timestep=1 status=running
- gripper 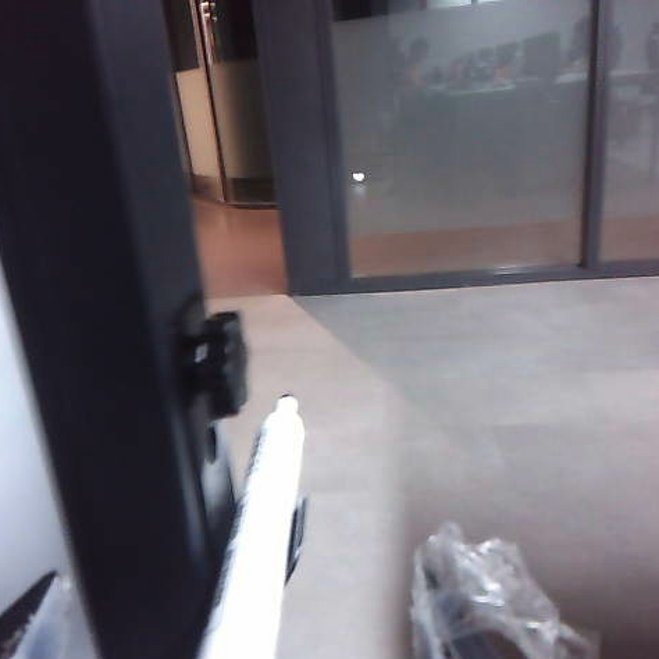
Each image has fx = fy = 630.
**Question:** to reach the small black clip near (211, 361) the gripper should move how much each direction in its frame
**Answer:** 1.1 centimetres to the left, 0.8 centimetres up and 4.6 centimetres forward

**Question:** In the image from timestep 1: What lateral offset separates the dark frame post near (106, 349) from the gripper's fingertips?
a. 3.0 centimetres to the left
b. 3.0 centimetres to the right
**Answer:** a. 3.0 centimetres to the left

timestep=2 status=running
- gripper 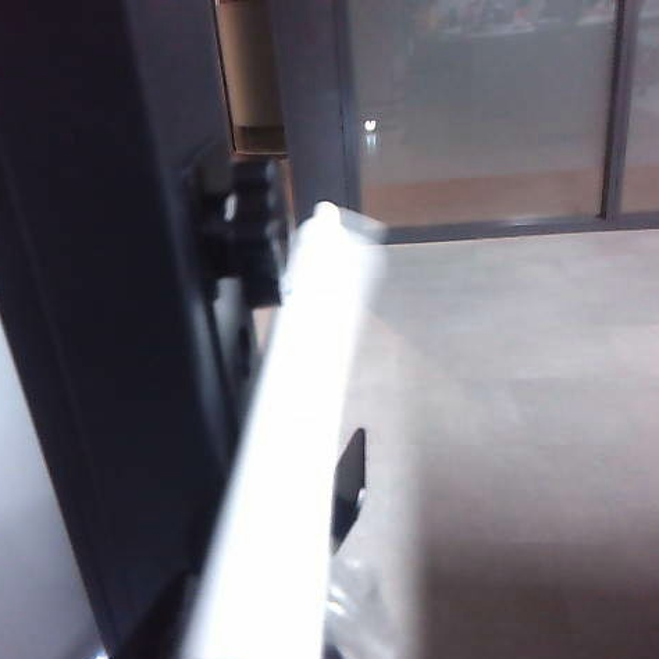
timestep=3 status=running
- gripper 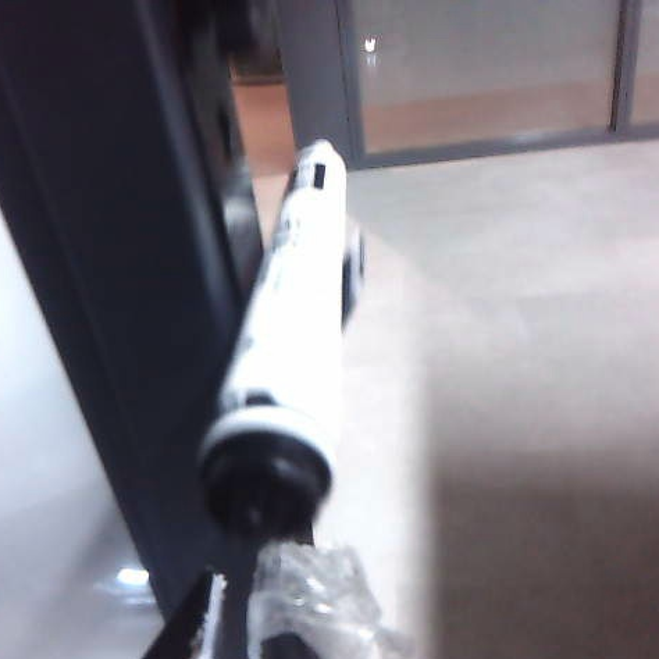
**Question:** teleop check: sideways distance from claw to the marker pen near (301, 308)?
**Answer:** 0.9 centimetres to the right

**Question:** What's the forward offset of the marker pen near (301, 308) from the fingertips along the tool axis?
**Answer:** 1.7 centimetres

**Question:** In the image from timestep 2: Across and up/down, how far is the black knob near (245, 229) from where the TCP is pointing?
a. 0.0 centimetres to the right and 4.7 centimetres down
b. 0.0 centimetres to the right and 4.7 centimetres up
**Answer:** b. 0.0 centimetres to the right and 4.7 centimetres up

